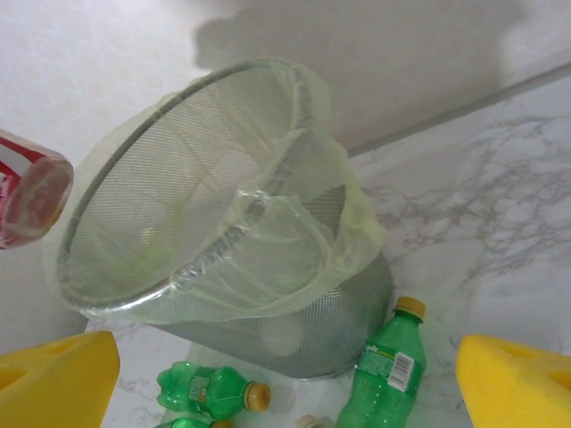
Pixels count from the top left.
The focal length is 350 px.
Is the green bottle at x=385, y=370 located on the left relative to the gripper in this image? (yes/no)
No
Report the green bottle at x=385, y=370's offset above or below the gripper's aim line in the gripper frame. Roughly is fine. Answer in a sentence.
For the arm to point straight at the green bottle at x=385, y=370, its up/down shift in the gripper's frame is 20 cm down.
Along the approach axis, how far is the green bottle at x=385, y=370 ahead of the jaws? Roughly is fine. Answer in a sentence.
For the fingertips to be even with the green bottle at x=385, y=370, the arm must advance 17 cm.
